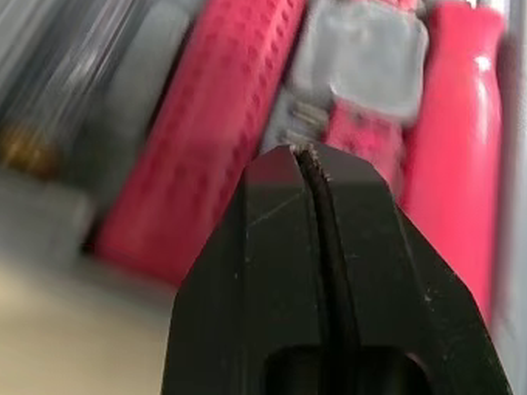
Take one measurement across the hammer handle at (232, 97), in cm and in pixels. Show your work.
Real size ≈ 2.1 cm
Endpoints: (175, 72), (268, 114)
Apparent size = sqrt((268 - 175)^2 + (114 - 72)^2) = 102 px
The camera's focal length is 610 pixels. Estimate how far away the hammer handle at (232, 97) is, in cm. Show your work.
Depth = focal length * real size / apparent size = 610 * 2.1 / 102 = 12.6 cm
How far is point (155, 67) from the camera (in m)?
0.128
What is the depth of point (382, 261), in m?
0.065
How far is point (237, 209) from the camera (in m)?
0.074
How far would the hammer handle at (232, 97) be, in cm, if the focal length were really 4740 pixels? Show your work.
Depth = focal length * real size / apparent size = 4740 * 2.1 / 102 = 97.6 cm
